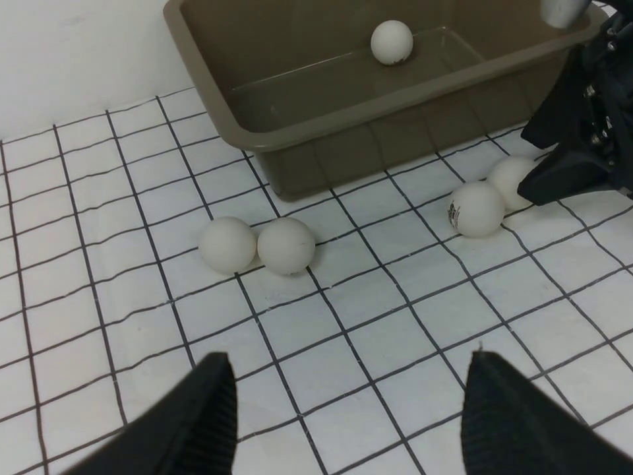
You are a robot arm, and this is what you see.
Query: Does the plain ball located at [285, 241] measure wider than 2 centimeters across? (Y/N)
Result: Y.
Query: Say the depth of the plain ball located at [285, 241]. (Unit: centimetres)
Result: 40.6
